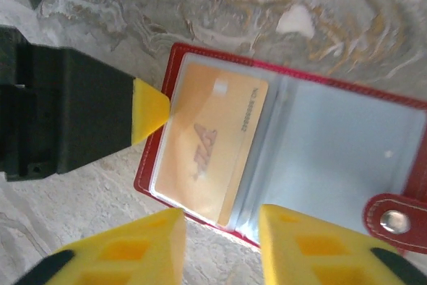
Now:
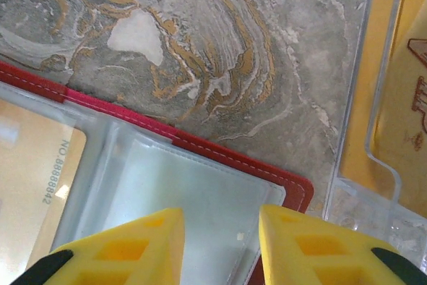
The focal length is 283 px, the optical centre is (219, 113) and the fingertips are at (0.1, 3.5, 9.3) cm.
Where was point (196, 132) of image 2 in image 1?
[343, 78]
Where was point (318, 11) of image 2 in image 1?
out of view
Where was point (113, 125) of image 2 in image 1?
[283, 79]
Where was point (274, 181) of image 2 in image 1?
[416, 110]
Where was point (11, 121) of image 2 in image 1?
[223, 81]
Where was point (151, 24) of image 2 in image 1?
[304, 11]
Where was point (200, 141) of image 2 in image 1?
[347, 84]
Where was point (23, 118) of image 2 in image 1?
[230, 78]
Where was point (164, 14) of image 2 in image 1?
[313, 4]
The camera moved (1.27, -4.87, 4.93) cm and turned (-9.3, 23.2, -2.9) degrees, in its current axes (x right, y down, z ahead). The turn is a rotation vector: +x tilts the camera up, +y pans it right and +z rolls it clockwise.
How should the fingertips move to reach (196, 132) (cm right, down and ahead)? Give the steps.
Same point in image 1: (343, 78)
Lens distortion: small
With the camera's turn undone = (343, 78) rotated by (9.3, -23.2, 2.9) degrees = (225, 38)
Disparity in y = 38 − 132 = -94 px
Pixels from centre = 38 − 113 = -75 px
Depth = (focal length × move down − pixels from centre × move ahead) ÷ disparity = (283 × (-4.87) − (-75) × 4.93) ÷ (-94) = (-1378.21 − (-369.75)) ÷ (-94) = -1008.46 ÷ (-94) = 10.7 cm
Right of the camera = (x − centre x) × depth ÷ focal length = (196 − 219) × 10.7 ÷ 283 = -0.9 cm
Down from the camera = (y − centre y) × depth ÷ focal length = (132 − 113) × 10.7 ÷ 283 = 0.7 cm
From the fingertips = (right, down, depth) − fingertips = (-0.9, 0.7, 10.7) − (0.1, 3.5, 9.3) = (-1.0, -2.8, 1.4) cm
Between the fingers? no
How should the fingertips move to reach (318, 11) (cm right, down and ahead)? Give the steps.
Same point in image 1: out of view, so can't triangulate
Depth by eye ≈ 10.5 cm
Right of the camera = (x − centre x) × depth ÷ focal length = (318 − 219) × 10.5 ÷ 283 = 3.7 cm
Down from the camera = (y − centre y) × depth ÷ focal length = (11 − 113) × 10.5 ÷ 283 = -3.8 cm
From the fingertips = (right, down, depth) − fingertips = (3.7, -3.8, 10.5) − (0.1, 3.5, 9.3) = (3.6, -7.3, 1.2) cm
Between the fingers? no
